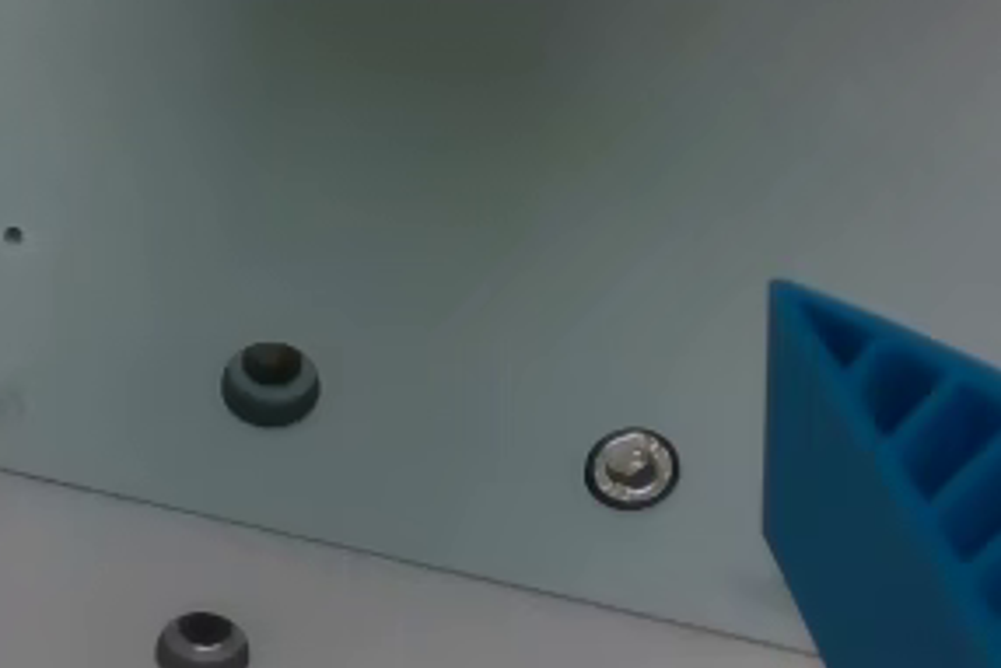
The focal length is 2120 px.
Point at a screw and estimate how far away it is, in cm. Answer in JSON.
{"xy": [631, 470], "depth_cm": 40.2}
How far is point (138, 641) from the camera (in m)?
0.417
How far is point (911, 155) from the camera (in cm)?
37.5
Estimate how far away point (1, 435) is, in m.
0.398
